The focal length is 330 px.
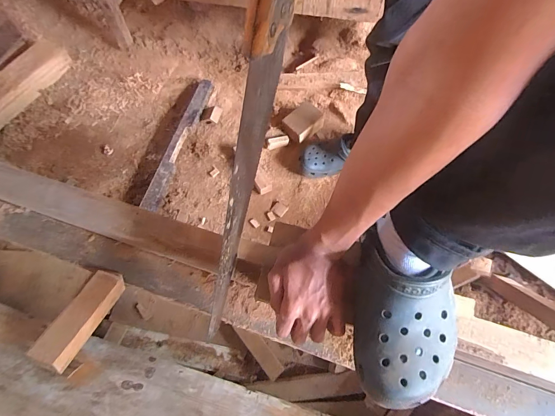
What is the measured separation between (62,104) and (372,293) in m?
1.241

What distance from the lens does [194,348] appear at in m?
0.842

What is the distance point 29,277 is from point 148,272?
520 millimetres

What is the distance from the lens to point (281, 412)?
498 mm

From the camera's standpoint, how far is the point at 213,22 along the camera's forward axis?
4.092 ft

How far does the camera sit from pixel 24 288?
0.848 metres

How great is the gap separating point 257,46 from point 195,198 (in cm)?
76.4

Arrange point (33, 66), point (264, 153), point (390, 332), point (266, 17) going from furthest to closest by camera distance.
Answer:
point (33, 66) > point (264, 153) > point (390, 332) > point (266, 17)

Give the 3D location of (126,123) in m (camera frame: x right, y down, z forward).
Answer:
(-0.528, -0.296, 1.120)

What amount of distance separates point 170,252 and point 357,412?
587 mm

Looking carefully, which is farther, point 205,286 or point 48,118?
point 48,118

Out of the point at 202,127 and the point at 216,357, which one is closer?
the point at 216,357

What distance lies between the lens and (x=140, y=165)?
3.465 ft

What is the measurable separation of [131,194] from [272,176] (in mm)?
451

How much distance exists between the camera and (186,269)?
60.0cm

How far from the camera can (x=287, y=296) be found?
0.396m

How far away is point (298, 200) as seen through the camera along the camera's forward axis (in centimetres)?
99.9

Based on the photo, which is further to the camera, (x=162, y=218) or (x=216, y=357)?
(x=216, y=357)

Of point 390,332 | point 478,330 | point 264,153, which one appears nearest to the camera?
point 390,332

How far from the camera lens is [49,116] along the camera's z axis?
1.121 m

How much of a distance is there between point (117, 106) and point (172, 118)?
0.212m

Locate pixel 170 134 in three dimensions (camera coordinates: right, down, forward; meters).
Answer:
(-0.368, -0.251, 1.101)

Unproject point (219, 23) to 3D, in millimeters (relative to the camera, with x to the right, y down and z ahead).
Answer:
(-225, -715, 1253)
